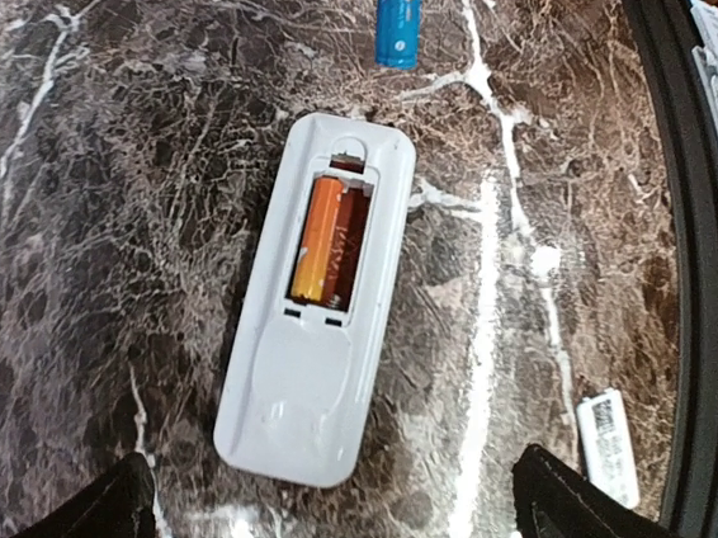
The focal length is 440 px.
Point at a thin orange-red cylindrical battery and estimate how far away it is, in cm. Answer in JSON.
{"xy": [320, 222], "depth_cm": 14.8}
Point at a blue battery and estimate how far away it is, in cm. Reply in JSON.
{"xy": [396, 19], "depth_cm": 8.9}
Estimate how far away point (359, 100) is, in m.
0.181
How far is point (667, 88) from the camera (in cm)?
19.2
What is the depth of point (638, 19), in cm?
20.5
